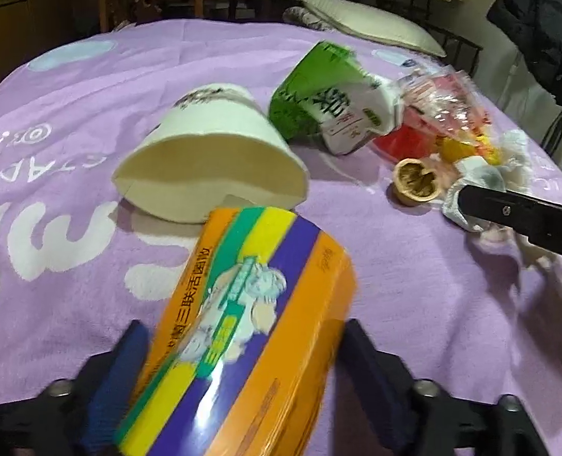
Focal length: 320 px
Judging by depth only, is the spot at x=388, y=444 nearer to the viewer than the orange box at x=245, y=335? yes
Judging by depth only, is the spot at x=435, y=270 nearer to the viewer than the spot at x=38, y=430? no
Judging by depth only, is the spot at x=282, y=244 nearer to the viewer than the spot at x=258, y=396? no
